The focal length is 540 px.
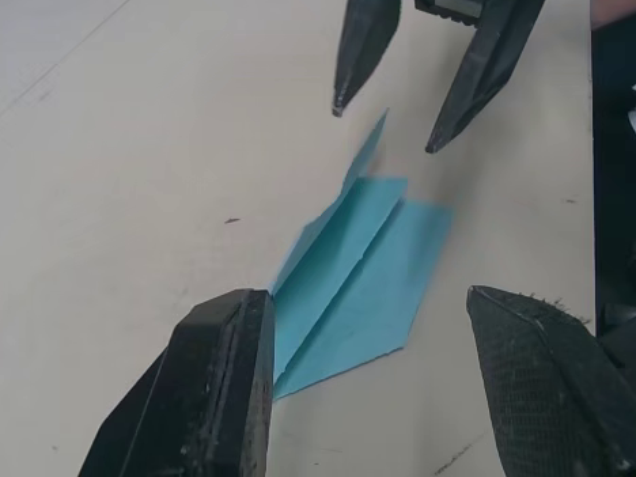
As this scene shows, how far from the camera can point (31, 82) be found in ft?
1.352

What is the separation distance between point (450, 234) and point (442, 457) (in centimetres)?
10.4

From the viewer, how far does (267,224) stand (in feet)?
0.895

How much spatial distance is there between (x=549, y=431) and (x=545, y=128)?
253 mm

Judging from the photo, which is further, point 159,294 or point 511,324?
point 159,294

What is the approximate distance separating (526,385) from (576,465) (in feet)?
0.049

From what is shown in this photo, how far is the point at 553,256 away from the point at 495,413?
15.5 cm

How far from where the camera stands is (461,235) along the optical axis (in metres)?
0.243

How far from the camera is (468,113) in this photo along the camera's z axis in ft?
0.546

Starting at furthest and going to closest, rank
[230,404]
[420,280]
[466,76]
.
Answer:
[420,280]
[466,76]
[230,404]

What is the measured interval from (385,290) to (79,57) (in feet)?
1.107

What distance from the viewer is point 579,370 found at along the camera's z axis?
0.065 m

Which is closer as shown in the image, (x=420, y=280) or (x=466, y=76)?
(x=466, y=76)

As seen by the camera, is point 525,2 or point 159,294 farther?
point 159,294

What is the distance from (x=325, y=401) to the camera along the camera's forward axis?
0.198 meters

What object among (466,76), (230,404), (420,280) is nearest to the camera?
(230,404)

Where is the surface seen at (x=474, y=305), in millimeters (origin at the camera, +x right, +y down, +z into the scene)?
(30, 13, 102)

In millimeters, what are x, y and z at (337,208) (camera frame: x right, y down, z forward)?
(9, -14, 257)

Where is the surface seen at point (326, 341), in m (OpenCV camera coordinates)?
(0.004, 0.042, 0.214)

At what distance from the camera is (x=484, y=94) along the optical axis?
0.549 ft

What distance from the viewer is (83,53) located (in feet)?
1.414

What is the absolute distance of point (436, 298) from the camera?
0.221 metres
